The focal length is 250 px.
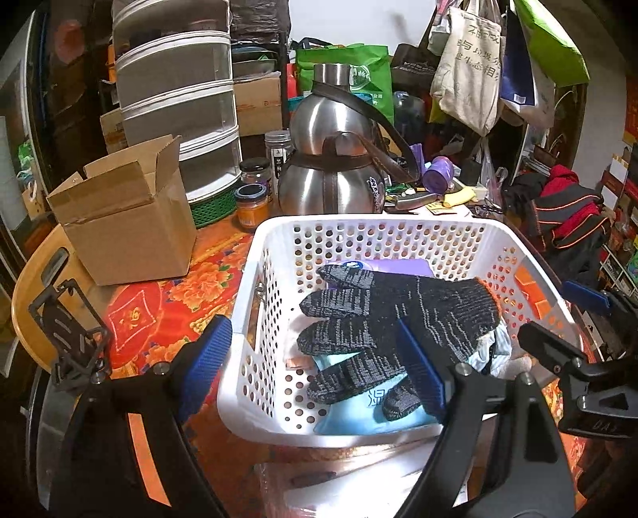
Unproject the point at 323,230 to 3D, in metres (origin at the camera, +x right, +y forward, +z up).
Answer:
(0.012, 0.257, 0.022)

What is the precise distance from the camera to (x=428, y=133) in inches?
35.02

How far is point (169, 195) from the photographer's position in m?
0.302

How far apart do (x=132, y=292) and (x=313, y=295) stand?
0.318 m

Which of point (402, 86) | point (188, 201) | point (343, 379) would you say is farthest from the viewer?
point (402, 86)

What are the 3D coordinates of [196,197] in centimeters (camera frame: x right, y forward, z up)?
(-21.7, 41.6, 10.3)

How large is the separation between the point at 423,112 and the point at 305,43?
61.5 cm

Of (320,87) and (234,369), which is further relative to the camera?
(320,87)

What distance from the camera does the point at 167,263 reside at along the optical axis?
0.327m

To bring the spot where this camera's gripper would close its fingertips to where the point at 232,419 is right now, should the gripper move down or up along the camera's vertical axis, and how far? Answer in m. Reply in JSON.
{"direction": "down", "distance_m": 0.055}

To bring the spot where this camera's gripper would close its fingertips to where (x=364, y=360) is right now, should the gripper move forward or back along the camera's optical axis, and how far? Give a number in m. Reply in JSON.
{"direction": "forward", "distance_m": 0.041}

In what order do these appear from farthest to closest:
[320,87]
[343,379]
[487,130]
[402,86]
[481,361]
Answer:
[402,86] → [487,130] → [320,87] → [481,361] → [343,379]

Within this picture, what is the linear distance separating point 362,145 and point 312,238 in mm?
135

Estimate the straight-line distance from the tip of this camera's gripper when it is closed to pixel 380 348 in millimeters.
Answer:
80

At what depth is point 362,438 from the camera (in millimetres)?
96

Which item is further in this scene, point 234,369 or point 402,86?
point 402,86

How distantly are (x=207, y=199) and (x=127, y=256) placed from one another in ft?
0.619

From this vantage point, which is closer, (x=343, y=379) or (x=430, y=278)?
(x=343, y=379)

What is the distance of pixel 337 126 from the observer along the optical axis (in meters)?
0.269

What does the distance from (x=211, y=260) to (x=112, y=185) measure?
205 millimetres

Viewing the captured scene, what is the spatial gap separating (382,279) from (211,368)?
0.172m

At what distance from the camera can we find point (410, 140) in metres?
0.920

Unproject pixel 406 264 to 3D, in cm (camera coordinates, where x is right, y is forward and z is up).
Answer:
(10.3, 25.6, -1.4)

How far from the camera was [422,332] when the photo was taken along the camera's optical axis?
96mm

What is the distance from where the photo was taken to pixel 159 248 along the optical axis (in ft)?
0.997

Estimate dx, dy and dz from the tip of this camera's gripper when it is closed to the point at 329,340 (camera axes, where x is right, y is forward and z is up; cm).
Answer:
(1.4, 5.6, -3.5)

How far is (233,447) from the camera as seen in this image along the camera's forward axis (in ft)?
0.577
